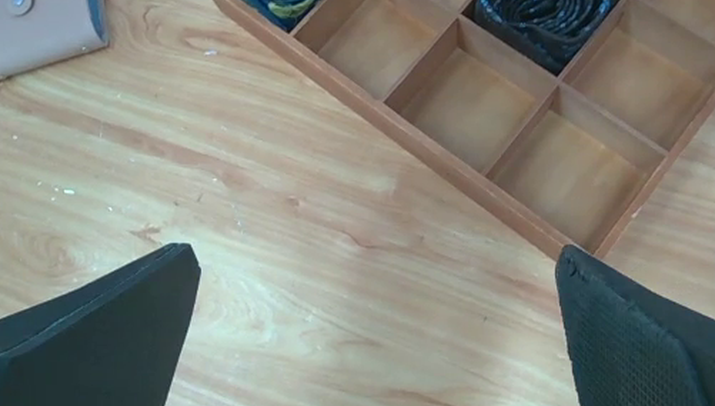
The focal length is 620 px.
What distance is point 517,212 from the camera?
1.244 feet

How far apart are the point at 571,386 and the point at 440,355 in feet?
0.285

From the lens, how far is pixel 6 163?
19.57 inches

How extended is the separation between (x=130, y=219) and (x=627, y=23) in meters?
0.394

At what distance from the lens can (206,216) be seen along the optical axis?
18.16 inches

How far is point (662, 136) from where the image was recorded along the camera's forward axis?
1.373 feet

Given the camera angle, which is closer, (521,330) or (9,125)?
(521,330)

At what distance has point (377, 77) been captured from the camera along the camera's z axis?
1.517ft

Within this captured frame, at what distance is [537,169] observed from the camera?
428 millimetres

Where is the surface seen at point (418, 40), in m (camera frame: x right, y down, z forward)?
(0.047, -0.124, 0.464)

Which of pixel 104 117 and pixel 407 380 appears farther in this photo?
pixel 104 117

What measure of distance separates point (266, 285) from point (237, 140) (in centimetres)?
11.2

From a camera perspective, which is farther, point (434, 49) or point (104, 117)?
point (104, 117)

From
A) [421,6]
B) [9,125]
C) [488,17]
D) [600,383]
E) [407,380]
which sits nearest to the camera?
[600,383]

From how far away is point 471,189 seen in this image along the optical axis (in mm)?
408

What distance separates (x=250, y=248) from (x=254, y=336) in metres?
0.062

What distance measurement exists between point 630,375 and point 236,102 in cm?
41.9

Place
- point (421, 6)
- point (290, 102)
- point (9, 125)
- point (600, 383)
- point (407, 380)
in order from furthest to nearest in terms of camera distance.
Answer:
point (9, 125) → point (290, 102) → point (421, 6) → point (407, 380) → point (600, 383)

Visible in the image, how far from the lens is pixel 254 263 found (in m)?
0.447

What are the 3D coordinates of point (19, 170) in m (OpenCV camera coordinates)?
(-0.264, -0.026, 0.493)

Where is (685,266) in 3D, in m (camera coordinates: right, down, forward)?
(0.221, 0.043, 0.402)

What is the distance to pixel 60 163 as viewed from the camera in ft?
1.607

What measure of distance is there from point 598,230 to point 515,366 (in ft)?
0.350
